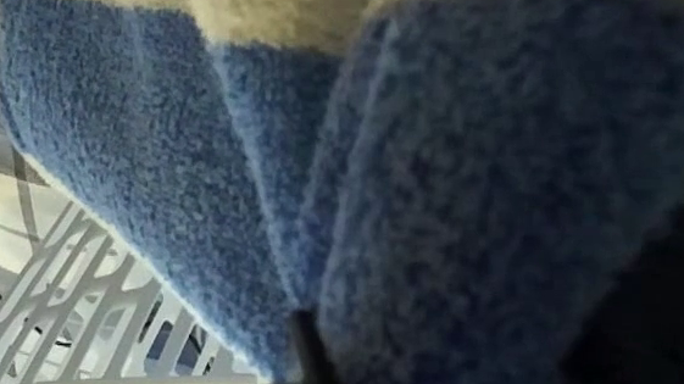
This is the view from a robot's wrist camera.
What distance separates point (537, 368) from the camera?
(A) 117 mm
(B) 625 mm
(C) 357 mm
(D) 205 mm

(A)

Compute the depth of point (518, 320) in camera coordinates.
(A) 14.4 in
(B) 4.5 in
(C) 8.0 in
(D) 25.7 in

(B)

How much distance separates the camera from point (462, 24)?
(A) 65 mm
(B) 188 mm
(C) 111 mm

(C)

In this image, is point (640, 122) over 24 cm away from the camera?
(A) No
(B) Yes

(A)

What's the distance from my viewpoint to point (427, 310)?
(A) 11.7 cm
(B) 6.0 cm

(A)

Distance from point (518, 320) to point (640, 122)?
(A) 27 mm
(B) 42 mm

(A)

